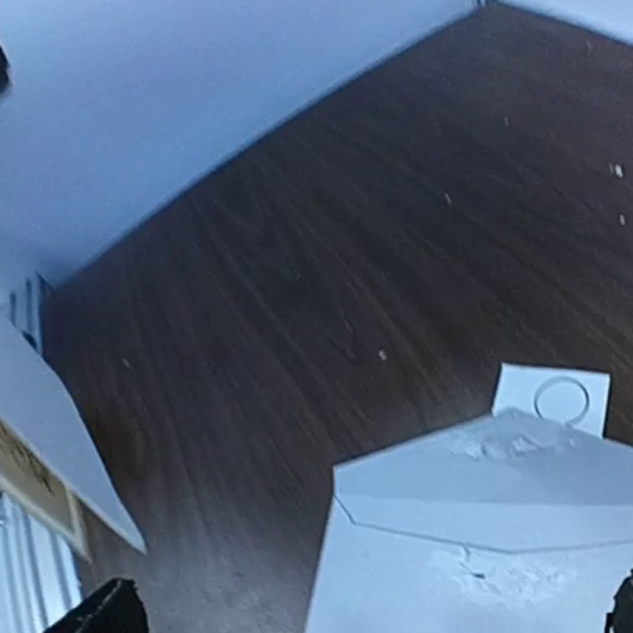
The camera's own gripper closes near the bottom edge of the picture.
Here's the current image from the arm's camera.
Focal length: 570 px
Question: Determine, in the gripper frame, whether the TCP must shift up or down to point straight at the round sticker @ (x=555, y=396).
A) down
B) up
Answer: A

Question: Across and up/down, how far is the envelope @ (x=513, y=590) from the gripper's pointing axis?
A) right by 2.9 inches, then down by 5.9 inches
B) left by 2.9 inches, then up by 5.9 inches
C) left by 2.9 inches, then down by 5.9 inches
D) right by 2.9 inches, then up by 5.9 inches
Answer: A

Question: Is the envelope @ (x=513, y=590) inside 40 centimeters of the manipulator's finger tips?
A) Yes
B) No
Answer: A

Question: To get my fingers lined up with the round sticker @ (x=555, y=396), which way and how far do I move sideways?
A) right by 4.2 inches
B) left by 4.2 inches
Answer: A

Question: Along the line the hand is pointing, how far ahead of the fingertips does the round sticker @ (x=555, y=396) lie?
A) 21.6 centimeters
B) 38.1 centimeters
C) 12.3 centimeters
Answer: A

